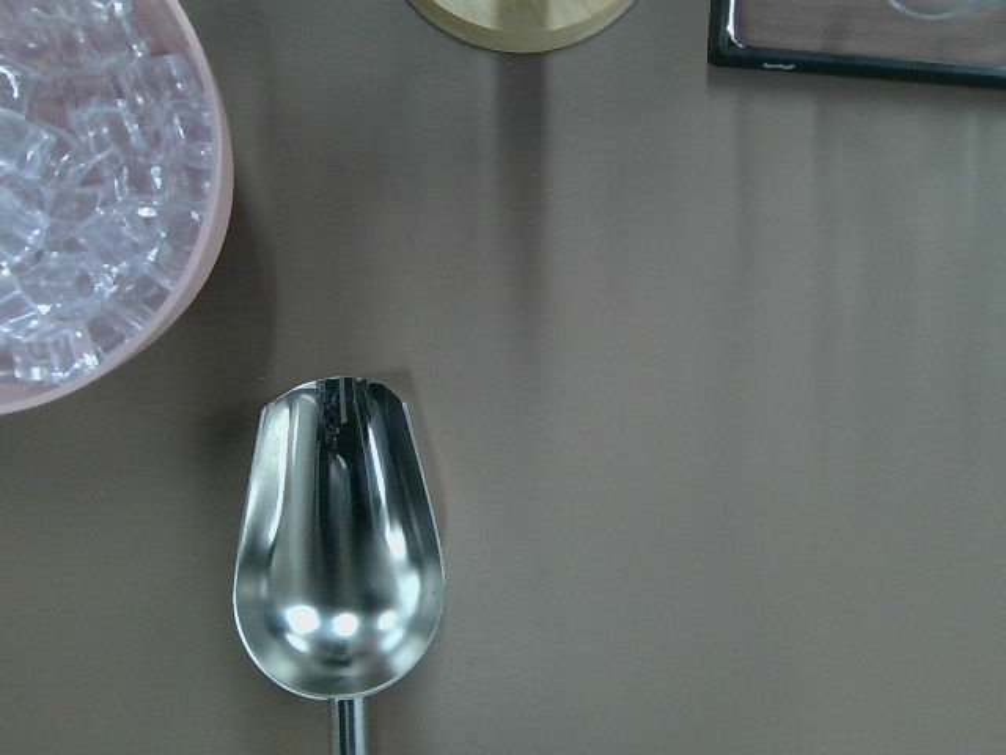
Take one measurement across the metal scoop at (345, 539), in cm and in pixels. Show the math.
True size ≈ 14.6 cm
Opposite edges: (322, 697), (369, 383)
Apparent size = sqrt((369 - 322)^2 + (697 - 383)^2) = 317 px
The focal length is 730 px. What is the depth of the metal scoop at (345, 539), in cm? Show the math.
Distance = focal length * true size / apparent size = 730 * 14.6 / 317 = 33.6 cm
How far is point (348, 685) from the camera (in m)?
0.330
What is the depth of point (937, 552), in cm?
38.6
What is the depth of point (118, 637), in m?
0.371
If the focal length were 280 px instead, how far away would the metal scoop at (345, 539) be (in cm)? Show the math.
Distance = focal length * true size / apparent size = 280 * 14.6 / 317 = 12.9 cm
